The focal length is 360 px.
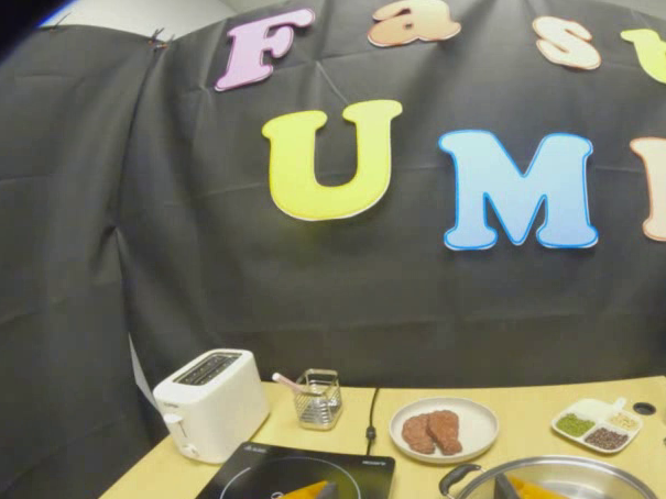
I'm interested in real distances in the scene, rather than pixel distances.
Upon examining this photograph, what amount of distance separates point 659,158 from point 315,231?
38.53 inches

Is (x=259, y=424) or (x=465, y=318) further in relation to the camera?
(x=465, y=318)

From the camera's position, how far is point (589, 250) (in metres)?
0.71

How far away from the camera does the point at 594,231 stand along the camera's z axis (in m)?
0.70

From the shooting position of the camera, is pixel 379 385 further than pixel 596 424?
Yes

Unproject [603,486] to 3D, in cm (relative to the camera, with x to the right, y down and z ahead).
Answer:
(39.4, 40.0, 29.1)

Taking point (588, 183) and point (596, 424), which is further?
point (588, 183)

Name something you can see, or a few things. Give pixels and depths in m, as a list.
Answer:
- pot (607, 475): 0.301 m
- cooktop (270, 472): 0.472 m

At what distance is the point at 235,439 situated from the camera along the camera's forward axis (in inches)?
23.29

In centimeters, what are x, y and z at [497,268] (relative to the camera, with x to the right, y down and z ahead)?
(39.4, 4.4, 78.4)

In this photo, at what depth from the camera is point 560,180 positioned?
0.72 m

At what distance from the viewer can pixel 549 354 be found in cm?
75.3

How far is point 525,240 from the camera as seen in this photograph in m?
0.76

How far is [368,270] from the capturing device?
0.87 meters

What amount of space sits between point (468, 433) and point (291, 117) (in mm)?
967

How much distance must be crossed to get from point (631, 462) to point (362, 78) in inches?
46.24

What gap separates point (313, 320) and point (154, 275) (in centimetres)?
55.2

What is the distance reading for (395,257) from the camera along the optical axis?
848 millimetres
